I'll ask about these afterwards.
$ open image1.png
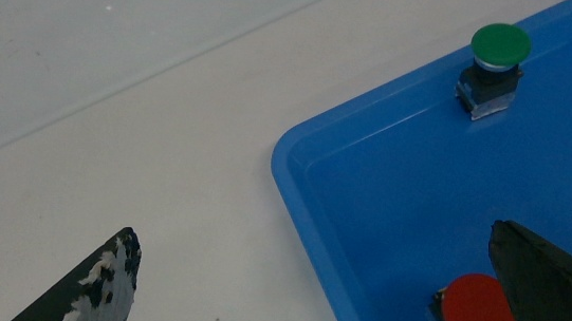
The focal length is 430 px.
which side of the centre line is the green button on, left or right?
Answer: right
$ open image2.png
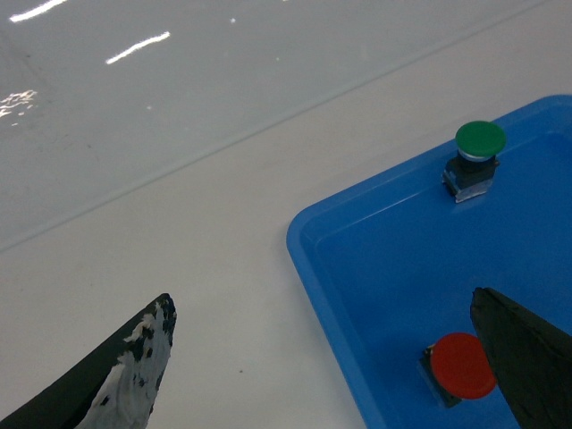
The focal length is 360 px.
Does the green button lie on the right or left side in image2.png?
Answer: right
